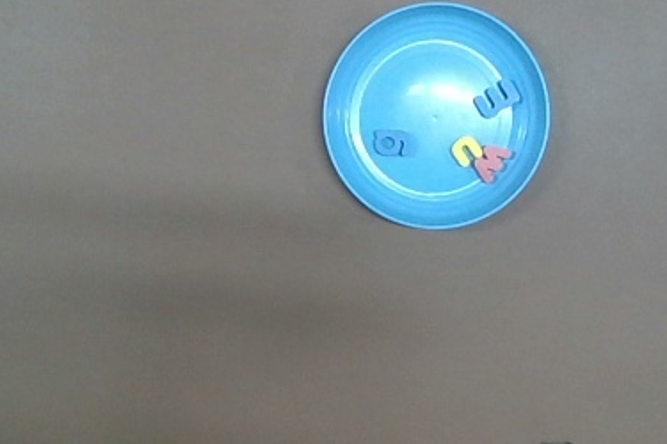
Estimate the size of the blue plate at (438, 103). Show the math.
Physical span ≈ 19.7 cm
Edge pixels: (436, 2), (436, 228)
Span in pixels = 228 - 2 = 226 px
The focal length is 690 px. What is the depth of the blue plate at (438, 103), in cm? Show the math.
Depth = focal length * physical span / span in pixels = 690 * 19.7 / 226 = 60.1 cm
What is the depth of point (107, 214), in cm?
64.4
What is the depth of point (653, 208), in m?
0.627
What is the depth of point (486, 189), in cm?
61.8
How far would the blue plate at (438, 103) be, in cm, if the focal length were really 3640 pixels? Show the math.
Depth = focal length * physical span / span in pixels = 3640 * 19.7 / 226 = 317.3 cm
